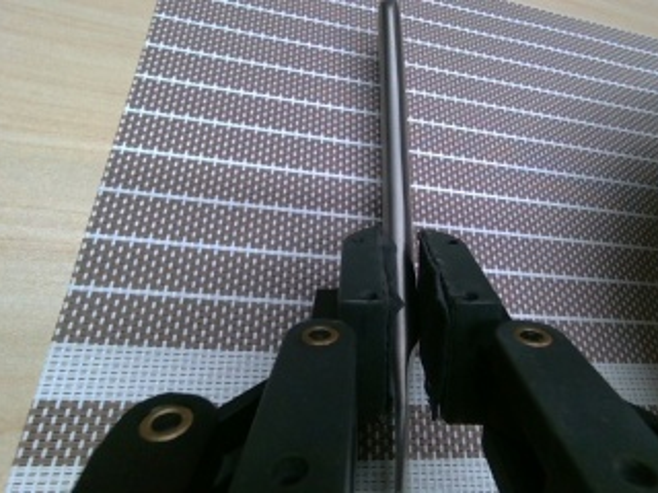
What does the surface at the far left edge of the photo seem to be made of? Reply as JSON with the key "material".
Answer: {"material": "wood"}
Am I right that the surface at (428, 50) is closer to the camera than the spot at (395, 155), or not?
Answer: No.
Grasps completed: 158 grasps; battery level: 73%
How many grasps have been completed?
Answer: 158 grasps
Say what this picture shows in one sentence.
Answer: A black gripper's two jaws are on either side of a long, thin, shiny metal object above a brown and white woven mat on a light wooden surface.
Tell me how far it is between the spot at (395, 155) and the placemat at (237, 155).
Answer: The vector from the spot at (395, 155) to the placemat at (237, 155) has a length of 4.3 centimeters.
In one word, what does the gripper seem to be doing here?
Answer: Grasping
